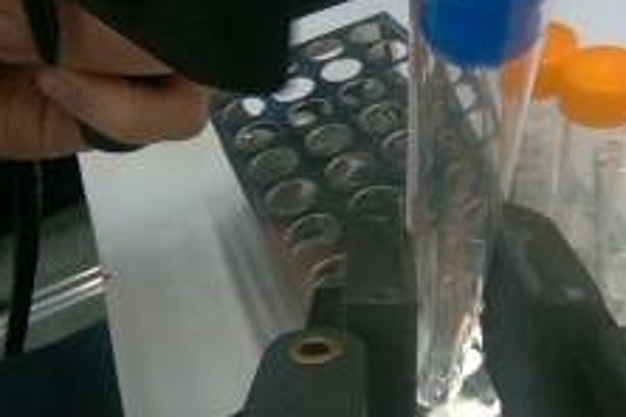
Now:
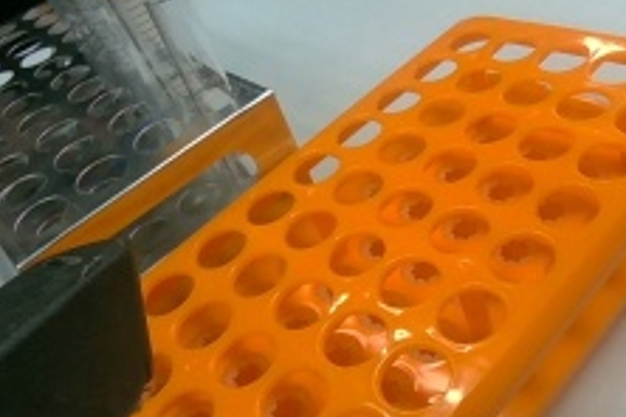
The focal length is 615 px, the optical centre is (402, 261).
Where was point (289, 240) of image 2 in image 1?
out of view
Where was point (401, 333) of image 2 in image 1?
out of view
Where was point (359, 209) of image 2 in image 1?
out of view
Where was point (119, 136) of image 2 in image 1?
hidden
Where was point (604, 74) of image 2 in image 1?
out of view
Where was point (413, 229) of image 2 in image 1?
out of view
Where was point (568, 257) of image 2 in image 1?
out of view
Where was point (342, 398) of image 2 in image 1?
out of view
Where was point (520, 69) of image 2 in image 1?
out of view
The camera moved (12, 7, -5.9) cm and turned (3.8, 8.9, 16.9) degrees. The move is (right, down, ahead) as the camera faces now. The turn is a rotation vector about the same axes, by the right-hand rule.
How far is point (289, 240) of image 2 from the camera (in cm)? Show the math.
Same point in image 1: out of view, so can't triangulate
Depth ≈ 20.0 cm
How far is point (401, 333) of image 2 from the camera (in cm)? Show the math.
Same point in image 1: out of view, so can't triangulate
Depth ≈ 16.2 cm
